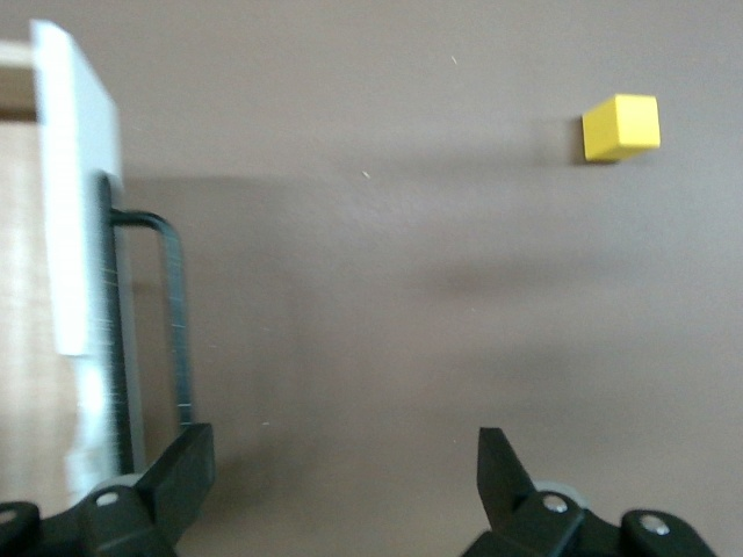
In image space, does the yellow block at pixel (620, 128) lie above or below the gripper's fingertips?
above
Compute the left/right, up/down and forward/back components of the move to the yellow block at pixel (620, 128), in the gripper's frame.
24.3 cm right; 18.6 cm up; 27.7 cm forward
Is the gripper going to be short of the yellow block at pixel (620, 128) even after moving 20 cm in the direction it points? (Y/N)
Y
